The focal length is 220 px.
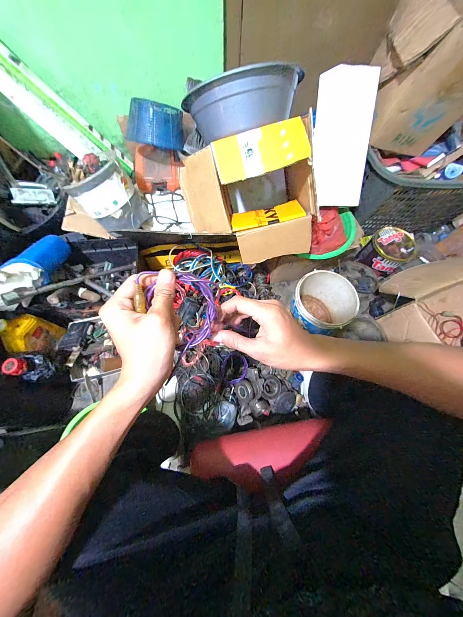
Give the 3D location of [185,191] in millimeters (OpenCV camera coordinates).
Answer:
(-138, -349, 658)

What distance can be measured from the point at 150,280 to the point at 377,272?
88.3 cm

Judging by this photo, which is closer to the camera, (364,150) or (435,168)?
(364,150)

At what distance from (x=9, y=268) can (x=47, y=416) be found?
0.375 m

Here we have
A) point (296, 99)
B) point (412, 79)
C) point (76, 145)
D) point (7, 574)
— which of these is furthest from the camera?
point (296, 99)

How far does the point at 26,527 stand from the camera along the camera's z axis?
0.179m

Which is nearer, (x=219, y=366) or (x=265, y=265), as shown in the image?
(x=219, y=366)

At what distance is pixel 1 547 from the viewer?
17.1 centimetres

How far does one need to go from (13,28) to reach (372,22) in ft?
3.137

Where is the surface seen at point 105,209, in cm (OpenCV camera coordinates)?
(-34.3, -27.1, 60.1)

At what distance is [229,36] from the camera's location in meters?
0.609

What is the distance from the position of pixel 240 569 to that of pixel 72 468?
0.290 m

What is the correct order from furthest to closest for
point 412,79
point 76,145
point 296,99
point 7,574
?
point 296,99, point 76,145, point 412,79, point 7,574

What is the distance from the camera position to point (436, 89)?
0.548 metres

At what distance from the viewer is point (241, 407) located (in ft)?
2.159

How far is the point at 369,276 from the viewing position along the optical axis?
0.768 m

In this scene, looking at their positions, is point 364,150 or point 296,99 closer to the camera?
point 364,150

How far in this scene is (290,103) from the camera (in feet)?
1.773

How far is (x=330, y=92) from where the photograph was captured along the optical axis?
2.003ft

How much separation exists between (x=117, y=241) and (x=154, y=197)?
0.188 m

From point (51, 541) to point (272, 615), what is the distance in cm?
28.6

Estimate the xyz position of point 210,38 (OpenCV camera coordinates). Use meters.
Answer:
(-0.057, -0.744, 0.608)

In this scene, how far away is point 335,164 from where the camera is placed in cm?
67.5
